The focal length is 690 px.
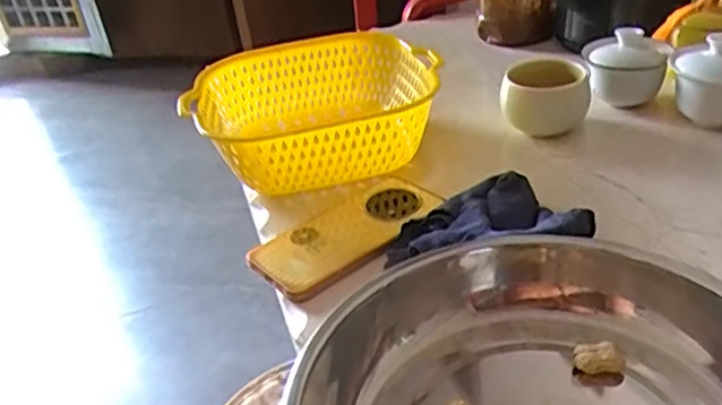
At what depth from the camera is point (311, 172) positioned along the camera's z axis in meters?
0.610

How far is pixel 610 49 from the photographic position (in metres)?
0.698

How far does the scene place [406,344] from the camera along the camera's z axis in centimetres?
43.3

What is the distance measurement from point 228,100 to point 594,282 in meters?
0.471

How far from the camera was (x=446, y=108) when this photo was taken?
82.4 centimetres

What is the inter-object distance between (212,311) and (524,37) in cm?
70.8

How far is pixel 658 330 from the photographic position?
0.371 meters

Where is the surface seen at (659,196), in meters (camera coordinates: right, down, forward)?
(0.249, -0.005, 0.573)

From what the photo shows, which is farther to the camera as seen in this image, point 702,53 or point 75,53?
point 75,53

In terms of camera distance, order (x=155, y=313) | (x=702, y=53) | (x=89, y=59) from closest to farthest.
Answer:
(x=702, y=53), (x=155, y=313), (x=89, y=59)

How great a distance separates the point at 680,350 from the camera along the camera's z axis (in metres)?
0.364

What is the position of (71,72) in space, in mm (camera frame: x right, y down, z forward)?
(-867, -388, 2057)

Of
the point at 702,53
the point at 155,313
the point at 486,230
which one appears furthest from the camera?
the point at 155,313

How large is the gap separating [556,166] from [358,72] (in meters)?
0.264

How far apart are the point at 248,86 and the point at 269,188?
0.179 meters

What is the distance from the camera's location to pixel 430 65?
0.672m

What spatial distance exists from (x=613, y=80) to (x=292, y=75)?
1.124 feet

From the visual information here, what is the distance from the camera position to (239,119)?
75.0 cm

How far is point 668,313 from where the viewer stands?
0.372m

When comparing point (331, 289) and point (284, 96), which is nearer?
point (331, 289)

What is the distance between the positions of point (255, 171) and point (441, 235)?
0.600 feet

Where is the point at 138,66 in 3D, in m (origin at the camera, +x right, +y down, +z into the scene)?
(-0.681, -0.418, 2.102)

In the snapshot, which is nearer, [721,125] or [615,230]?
[615,230]
